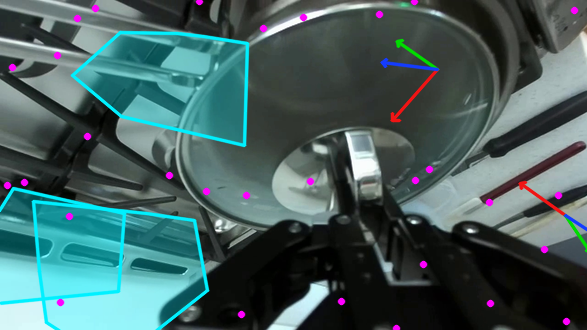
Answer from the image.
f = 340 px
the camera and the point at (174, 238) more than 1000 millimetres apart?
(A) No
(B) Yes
(A)
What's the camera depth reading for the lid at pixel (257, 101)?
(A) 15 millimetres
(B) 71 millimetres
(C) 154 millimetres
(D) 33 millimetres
(C)
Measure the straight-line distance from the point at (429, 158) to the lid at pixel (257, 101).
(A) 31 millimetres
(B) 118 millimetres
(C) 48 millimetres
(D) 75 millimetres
(B)
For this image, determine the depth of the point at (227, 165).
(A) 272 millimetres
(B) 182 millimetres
(B)
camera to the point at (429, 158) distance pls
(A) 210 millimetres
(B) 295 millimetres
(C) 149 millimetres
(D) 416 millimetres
(A)
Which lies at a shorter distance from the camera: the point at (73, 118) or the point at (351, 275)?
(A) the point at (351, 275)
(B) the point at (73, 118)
(A)
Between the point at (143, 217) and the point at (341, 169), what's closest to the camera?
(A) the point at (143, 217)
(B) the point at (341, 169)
(B)
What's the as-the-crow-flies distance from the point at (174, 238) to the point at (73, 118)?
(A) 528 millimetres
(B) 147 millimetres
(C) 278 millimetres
(C)
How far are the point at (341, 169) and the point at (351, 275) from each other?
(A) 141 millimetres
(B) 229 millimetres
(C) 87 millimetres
(C)
